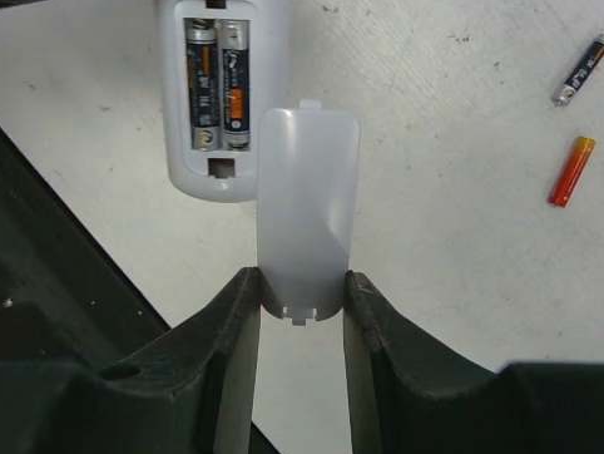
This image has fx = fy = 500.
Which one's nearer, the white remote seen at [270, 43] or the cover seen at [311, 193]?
The cover.
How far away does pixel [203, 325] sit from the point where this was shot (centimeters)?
About 9.7 cm.
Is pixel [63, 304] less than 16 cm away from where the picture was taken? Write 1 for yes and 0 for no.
0
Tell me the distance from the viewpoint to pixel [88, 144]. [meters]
About 0.326 m.
